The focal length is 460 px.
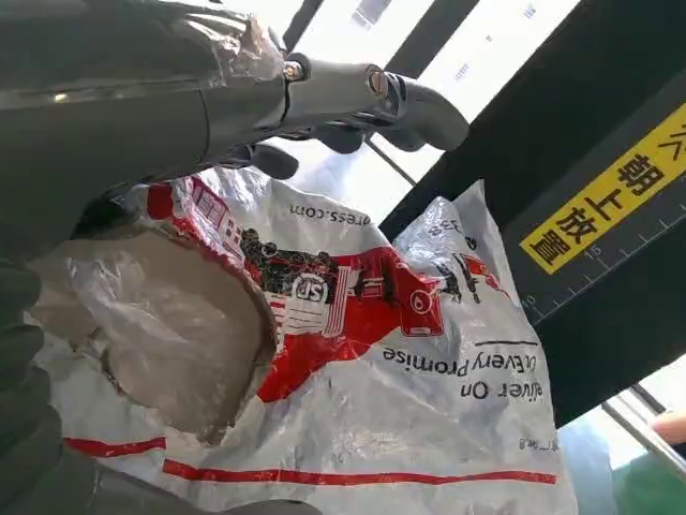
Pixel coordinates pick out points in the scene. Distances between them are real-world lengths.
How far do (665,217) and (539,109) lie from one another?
0.068 metres

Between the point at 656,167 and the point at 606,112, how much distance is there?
3.0 centimetres

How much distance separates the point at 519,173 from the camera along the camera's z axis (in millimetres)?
203

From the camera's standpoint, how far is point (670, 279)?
0.190m

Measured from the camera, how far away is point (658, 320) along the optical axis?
19.7cm

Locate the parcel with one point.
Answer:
(354,343)

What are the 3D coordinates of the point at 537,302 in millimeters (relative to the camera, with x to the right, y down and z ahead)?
(94, 21, 218)

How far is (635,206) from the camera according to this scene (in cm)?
18.7

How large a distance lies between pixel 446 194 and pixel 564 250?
0.195ft

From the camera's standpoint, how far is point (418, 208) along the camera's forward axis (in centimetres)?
22.9

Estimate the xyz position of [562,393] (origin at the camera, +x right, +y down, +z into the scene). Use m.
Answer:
(0.110, 0.068, 0.227)

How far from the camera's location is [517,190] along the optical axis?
0.206m

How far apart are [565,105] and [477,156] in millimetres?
41

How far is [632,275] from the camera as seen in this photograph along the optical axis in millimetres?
195

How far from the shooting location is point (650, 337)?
0.200 m
